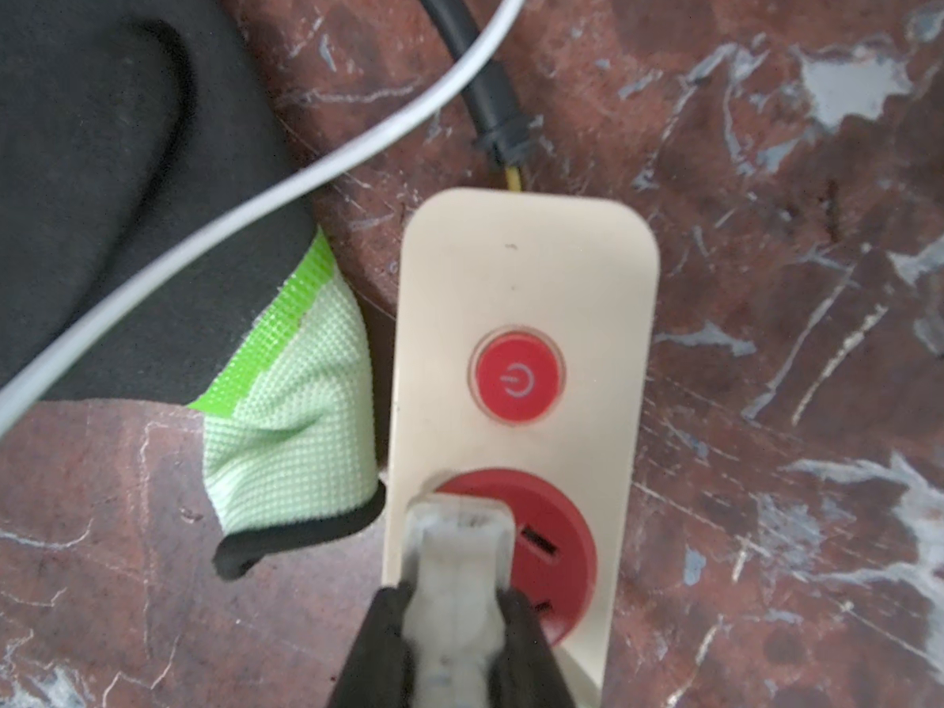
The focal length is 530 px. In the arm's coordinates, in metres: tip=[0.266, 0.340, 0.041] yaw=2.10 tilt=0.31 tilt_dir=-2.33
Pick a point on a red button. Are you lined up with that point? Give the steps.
Red button: at (519, 371)
Where the gripper would land: (449, 609)
Gap right in the picture ~ 0.012 m
Gap up in the picture ~ 0.038 m
Picture right, in the arm's axes = (cos(yaw), sin(yaw)) = (cos(2.10), sin(2.10)) = (-0.505, 0.863)
Picture up, in the arm's axes = (-sin(yaw), cos(yaw)) = (-0.863, -0.505)
Move = gap right * picture right + gap up * picture up = 0.012 * (-0.505, 0.863) + 0.038 * (-0.863, -0.505) = (-0.039, -0.009) m
Target = tip + move = (0.266, 0.340) + (-0.039, -0.009) = (0.227, 0.331) m
Distance to move = sqrt((-0.039)**2 + (-0.009)**2) = 0.040 m
Lined up (within 0.02 m)? 0.040 >= 0.02, so no
